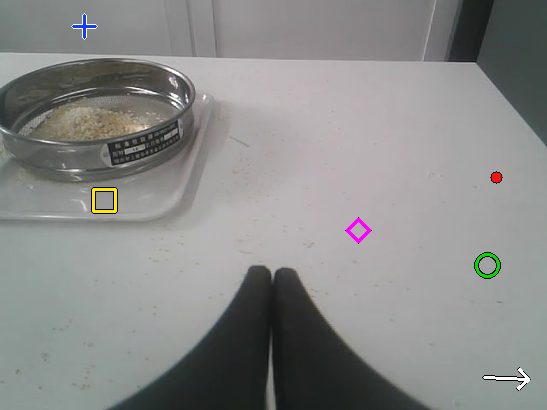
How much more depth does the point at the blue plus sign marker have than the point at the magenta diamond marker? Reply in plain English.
The point at the blue plus sign marker sits 572 millimeters further back.
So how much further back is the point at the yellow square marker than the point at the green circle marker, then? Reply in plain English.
The point at the yellow square marker is 69 millimeters farther back.
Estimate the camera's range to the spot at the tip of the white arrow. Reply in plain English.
Looks like 261 millimeters.
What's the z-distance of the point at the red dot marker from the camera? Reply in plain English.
That's 428 millimeters.
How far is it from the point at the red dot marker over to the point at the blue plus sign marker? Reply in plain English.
~892 millimeters
